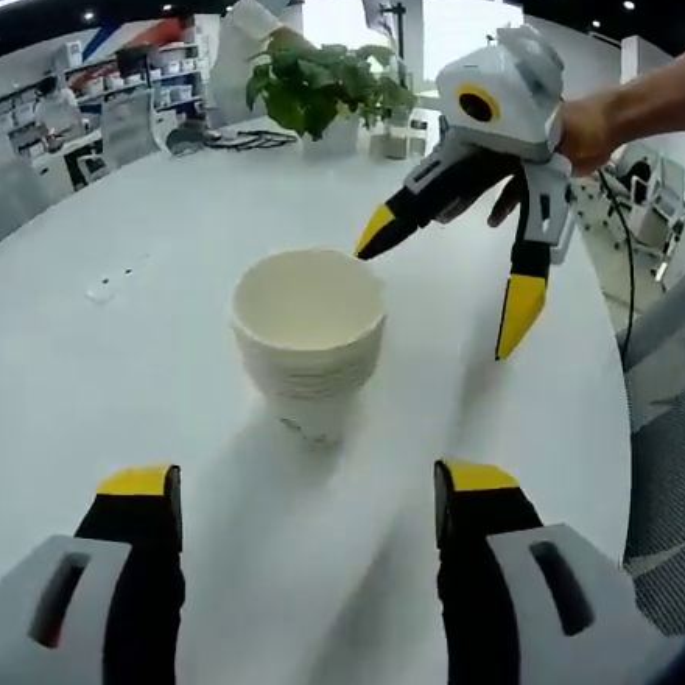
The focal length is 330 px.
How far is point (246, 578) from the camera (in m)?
0.146
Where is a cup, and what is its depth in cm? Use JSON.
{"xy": [307, 323], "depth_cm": 17.7}
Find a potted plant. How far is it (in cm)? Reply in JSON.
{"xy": [324, 89], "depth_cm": 56.8}
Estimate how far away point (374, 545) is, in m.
0.159
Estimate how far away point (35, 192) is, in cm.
159.0
